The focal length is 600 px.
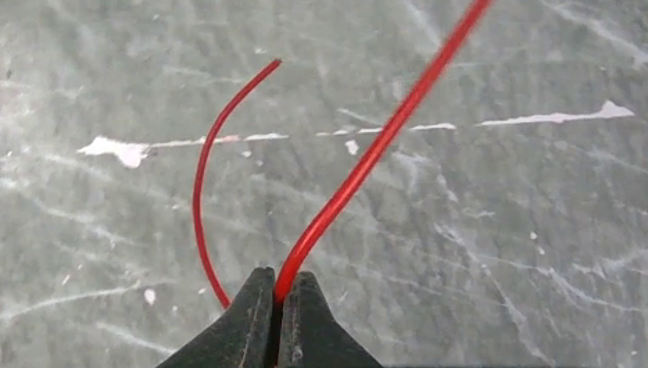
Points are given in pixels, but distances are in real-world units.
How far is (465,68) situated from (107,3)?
20.9 centimetres

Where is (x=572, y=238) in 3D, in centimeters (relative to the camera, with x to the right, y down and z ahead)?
(15.1, 3.3, 36.7)

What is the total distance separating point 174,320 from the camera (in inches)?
13.16

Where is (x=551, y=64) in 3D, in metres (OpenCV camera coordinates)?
(0.137, -0.072, 0.370)

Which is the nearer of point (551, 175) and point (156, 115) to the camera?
point (156, 115)

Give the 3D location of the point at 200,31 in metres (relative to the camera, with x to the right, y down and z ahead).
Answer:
(-0.070, -0.086, 0.343)

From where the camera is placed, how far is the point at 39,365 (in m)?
0.324

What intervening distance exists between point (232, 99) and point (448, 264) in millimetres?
159

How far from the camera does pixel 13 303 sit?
324 mm

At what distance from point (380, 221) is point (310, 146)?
60 millimetres

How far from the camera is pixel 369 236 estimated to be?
1.151 feet

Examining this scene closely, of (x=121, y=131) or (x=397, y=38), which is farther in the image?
(x=397, y=38)

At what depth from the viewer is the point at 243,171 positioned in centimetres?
34.3

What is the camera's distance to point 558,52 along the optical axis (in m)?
0.371

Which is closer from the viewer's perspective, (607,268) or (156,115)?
(156,115)

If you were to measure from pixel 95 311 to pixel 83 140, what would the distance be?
0.312 feet

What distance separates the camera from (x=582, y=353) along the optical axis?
36.5cm

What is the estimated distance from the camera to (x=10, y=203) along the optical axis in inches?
12.83

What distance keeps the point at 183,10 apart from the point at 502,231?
0.741 feet

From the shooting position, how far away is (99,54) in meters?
0.336

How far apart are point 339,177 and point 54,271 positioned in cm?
16.8
